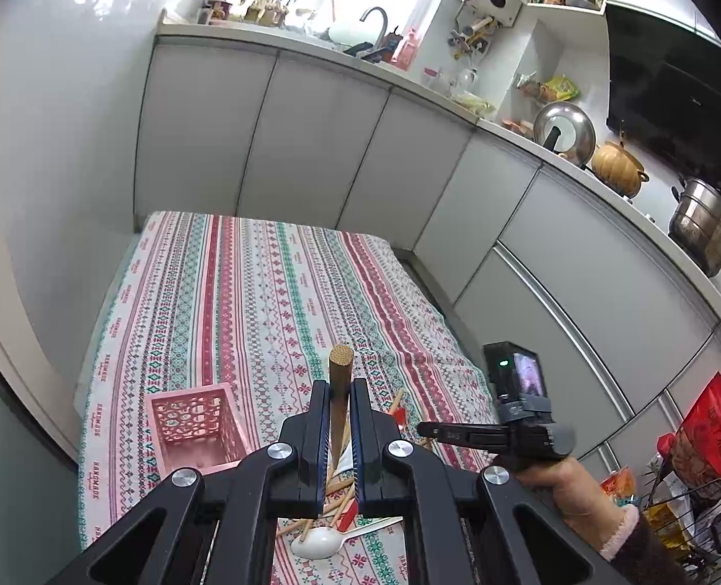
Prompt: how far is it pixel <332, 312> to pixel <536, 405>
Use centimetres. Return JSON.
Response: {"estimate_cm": 37.2}

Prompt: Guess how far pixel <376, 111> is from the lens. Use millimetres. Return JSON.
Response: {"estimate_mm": 962}

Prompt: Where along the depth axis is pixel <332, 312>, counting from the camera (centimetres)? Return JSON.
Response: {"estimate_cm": 53.7}

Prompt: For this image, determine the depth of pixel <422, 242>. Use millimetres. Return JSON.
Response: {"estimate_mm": 1395}

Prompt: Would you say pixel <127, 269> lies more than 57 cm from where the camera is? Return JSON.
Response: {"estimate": false}

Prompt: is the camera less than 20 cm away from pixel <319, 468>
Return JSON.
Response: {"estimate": true}

